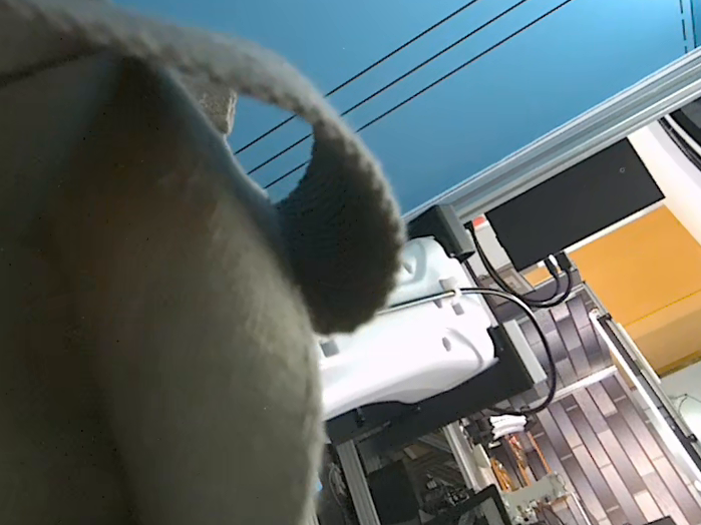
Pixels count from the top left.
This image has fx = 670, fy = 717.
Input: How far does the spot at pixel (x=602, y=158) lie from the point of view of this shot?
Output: 103.7 centimetres
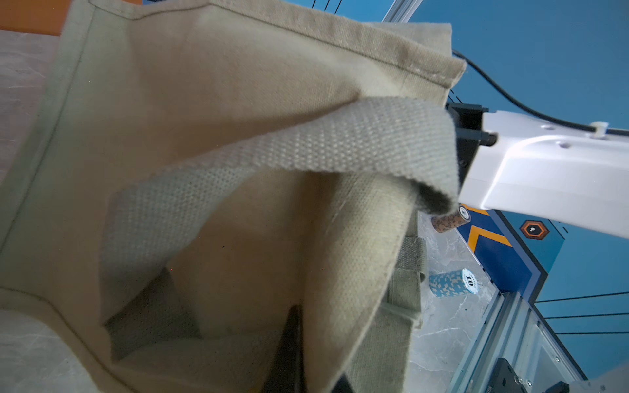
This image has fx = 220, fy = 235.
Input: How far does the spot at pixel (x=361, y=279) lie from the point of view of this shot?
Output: 6.8 centimetres
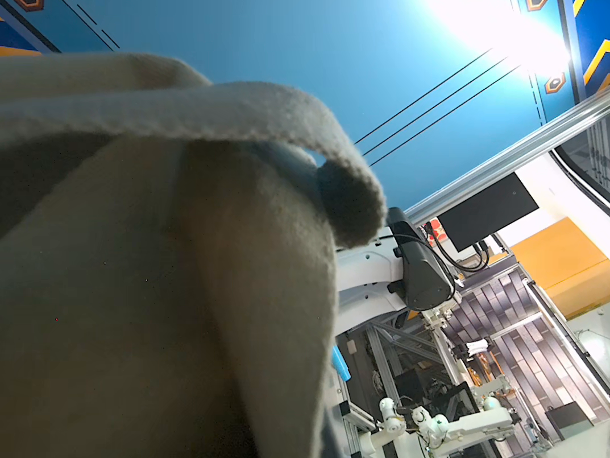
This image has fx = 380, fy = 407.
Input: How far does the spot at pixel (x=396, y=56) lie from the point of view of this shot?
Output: 67.8 centimetres
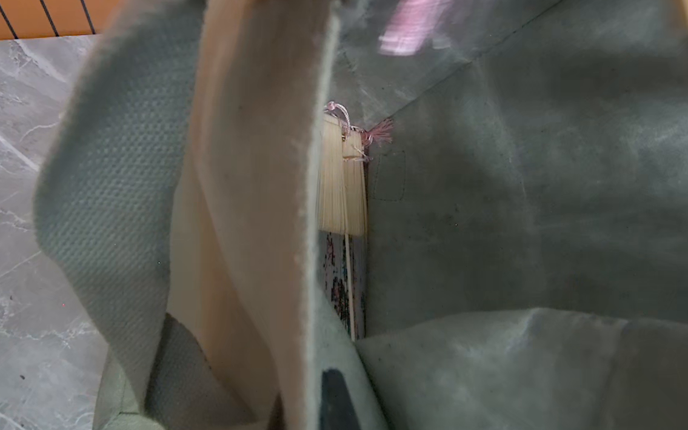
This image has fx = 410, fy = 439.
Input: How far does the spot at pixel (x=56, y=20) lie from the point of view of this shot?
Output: 36.9 centimetres
